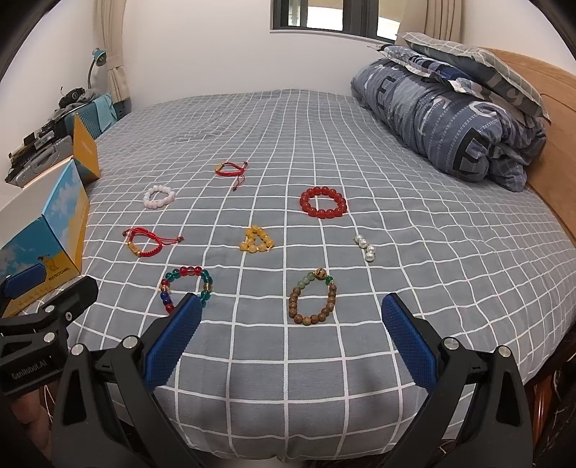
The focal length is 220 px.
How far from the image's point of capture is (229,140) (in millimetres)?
610

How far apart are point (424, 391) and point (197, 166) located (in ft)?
1.805

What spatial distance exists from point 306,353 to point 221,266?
0.137m

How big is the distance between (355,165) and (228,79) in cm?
102.5

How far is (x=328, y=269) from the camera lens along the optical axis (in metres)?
0.252

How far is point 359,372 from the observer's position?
15.7cm

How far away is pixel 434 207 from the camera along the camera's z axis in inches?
13.52

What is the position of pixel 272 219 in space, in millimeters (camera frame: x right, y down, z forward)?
(-31, -22, 315)

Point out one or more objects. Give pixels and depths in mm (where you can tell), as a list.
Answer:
- red bead bracelet (323, 202)
- gold bar (133, 248): 253 mm
- multicolour bead bracelet (187, 288)
- brown wooden bead bracelet (312, 300)
- white bead bracelet (159, 196)

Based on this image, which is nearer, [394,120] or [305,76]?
[394,120]

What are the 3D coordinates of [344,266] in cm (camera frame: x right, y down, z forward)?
(6.0, 3.8, 25.6)

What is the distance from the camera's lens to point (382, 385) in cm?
14.5

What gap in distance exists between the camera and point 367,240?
0.946 feet

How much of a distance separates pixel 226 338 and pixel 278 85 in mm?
1256

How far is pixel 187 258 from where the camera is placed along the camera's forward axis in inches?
9.89

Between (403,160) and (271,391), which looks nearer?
(271,391)

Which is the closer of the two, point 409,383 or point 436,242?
point 409,383

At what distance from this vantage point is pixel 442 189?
392 mm
